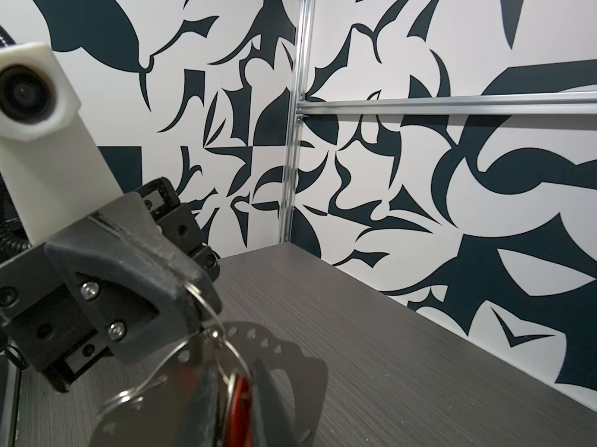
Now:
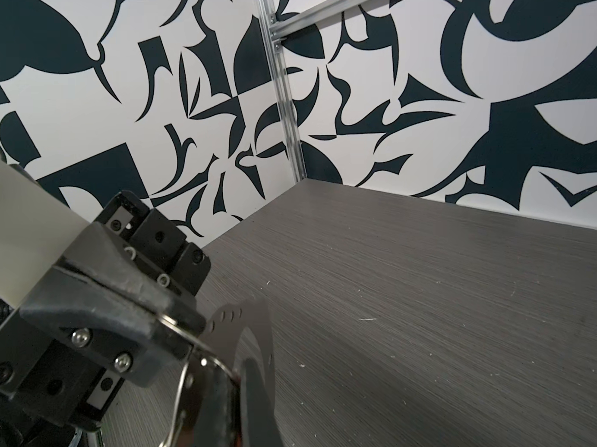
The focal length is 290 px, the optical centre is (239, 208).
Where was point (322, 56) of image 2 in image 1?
[334, 142]
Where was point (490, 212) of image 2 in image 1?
[443, 329]
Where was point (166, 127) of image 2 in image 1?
[182, 148]
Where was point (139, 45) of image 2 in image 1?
[185, 71]
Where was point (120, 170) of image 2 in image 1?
[127, 169]
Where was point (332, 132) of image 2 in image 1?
[324, 209]
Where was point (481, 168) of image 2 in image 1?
[444, 287]
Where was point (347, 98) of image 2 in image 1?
[346, 185]
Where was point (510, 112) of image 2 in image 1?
[477, 247]
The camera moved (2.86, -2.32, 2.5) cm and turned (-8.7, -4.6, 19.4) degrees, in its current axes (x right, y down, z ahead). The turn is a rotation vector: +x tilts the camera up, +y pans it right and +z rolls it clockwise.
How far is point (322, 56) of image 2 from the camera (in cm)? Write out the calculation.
Match in image 1: (334, 142)
Lens distortion: small, but non-square pixels can throw off triangulation
Estimated depth ≈ 71.2 cm
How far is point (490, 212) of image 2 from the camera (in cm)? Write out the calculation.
Match in image 1: (443, 329)
Lens distortion: small, but non-square pixels can throw off triangulation
Estimated depth ≈ 52.6 cm
